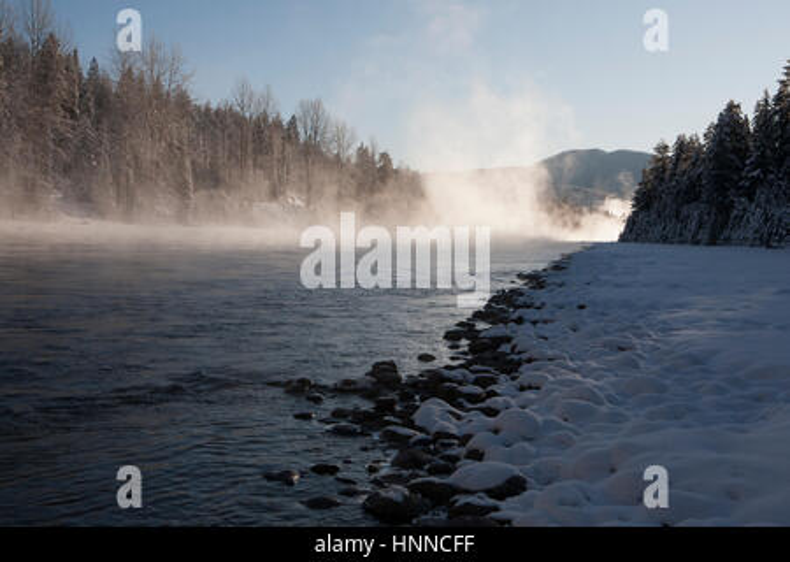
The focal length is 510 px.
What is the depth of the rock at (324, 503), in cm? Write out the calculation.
Endpoints: (302, 503), (341, 503)
Real span ~ 32.2 cm
Span in the image = 341 - 302 = 39 px
Depth = focal length * real span / span in the image = 510 * 32.2 / 39 = 421.1 cm
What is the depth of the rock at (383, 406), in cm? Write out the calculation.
Endpoints: (373, 404), (397, 405)
Real span ~ 30.0 cm
Span in the image = sqrt((397 - 373)**2 + (405 - 404)**2) = 24 px
Depth = focal length * real span / span in the image = 510 * 30.0 / 24 = 637.5 cm
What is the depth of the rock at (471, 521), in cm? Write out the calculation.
Endpoints: (448, 523), (499, 523)
Real span ~ 37.3 cm
Span in the image = 499 - 448 = 51 px
Depth = focal length * real span / span in the image = 510 * 37.3 / 51 = 373.0 cm
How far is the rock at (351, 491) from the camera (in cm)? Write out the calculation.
Endpoints: (337, 492), (366, 492)
Real span ~ 24.6 cm
Span in the image = 366 - 337 = 29 px
Depth = focal length * real span / span in the image = 510 * 24.6 / 29 = 432.6 cm
